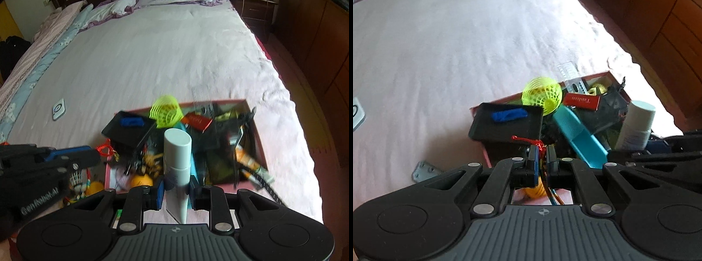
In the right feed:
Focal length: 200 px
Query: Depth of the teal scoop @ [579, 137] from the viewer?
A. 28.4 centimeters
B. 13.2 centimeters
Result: A
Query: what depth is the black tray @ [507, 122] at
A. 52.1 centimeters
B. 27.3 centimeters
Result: B
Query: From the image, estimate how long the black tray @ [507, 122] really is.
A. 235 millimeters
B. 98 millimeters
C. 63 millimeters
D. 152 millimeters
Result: B
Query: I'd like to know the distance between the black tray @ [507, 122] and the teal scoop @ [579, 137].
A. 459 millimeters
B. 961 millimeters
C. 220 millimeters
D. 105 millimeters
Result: D
